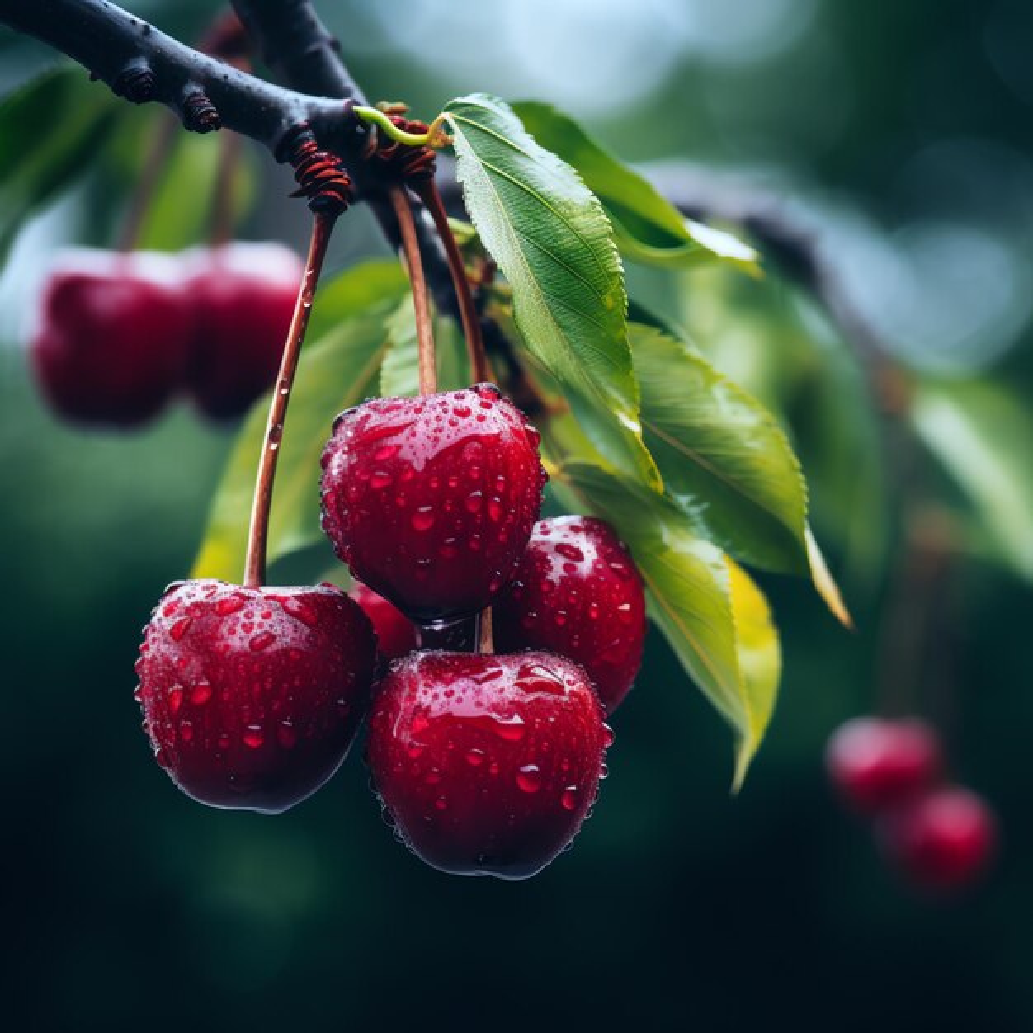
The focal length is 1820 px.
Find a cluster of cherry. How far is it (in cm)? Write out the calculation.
Location: (424, 707)
Edges: (162, 761), (627, 553)
Span in pixels = √((627 − 162)² + (761 − 553)²) = 509 px
Actual span ≈ 5.2 cm
Depth = focal length × actual span / span in pixels = 1820 × 5.2 / 509 = 18.6 cm
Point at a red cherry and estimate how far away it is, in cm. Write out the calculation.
Location: (253, 690)
Edges: (155, 753), (365, 617)
Span in pixels = √((365 − 155)² + (753 − 617)²) = 250 px
Actual span ≈ 2.5 cm
Depth = focal length × actual span / span in pixels = 1820 × 2.5 / 250 = 18.2 cm
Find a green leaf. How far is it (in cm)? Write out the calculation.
Location: (555, 266)
Edges: (476, 98), (657, 487)
Span in pixels = √((657 − 476)² + (487 − 98)²) = 429 px
Actual span ≈ 4.3 cm
Depth = focal length × actual span / span in pixels = 1820 × 4.3 / 429 = 18.2 cm
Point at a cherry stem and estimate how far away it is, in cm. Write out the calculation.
Location: (281, 405)
Edges: (245, 586), (320, 213)
Span in pixels = √((320 − 245)² + (586 − 213)²) = 380 px
Actual span ≈ 3.9 cm
Depth = focal length × actual span / span in pixels = 1820 × 3.9 / 380 = 18.7 cm
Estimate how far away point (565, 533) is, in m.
0.202
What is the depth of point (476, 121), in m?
0.194
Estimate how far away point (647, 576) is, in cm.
21.0
